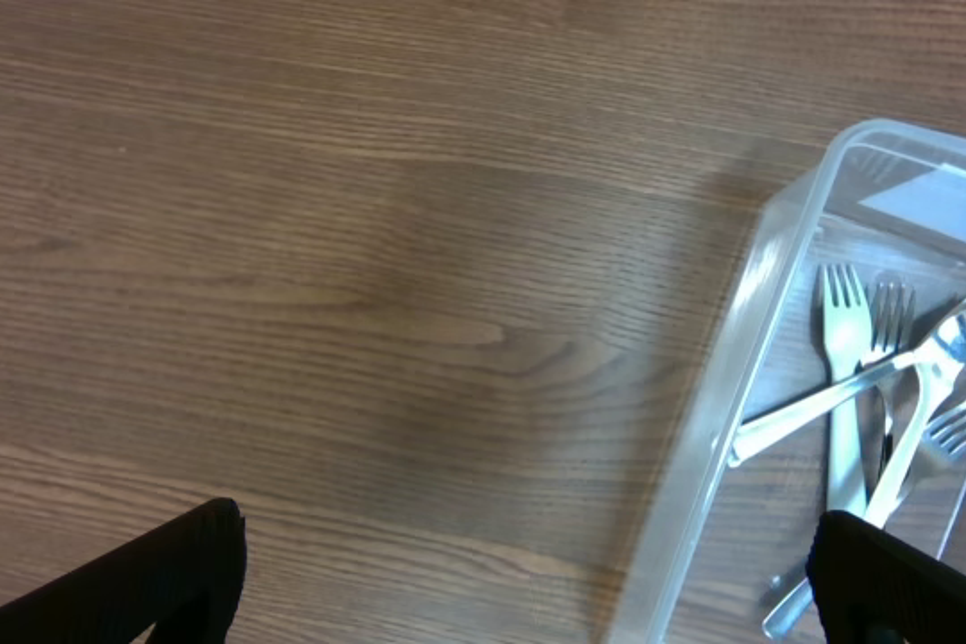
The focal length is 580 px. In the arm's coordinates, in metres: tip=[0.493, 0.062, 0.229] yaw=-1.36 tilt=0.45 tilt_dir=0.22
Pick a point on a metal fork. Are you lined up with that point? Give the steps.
Metal fork: at (961, 428)
Where the gripper would land: (533, 382)
Gap right in the picture ~ 0.241 m
Gap up in the picture ~ -0.024 m
Picture right, in the arm's axes = (cos(yaw), sin(yaw)) = (cos(-1.36), sin(-1.36)) = (0.209, -0.978)
Picture up, in the arm's axes = (-sin(yaw), cos(yaw)) = (0.978, 0.209)
Move = gap right * picture right + gap up * picture up = 0.241 * (0.209, -0.978) + (-0.024) * (0.978, 0.209) = (0.027, -0.241) m
New position = tip + move = (0.493, 0.062) + (0.027, -0.241) = (0.520, -0.179) m
Distance to move = sqrt(0.027**2 + (-0.241)**2) = 0.243 m
Lined up (within 0.02 m)? 0.243 >= 0.02, so no
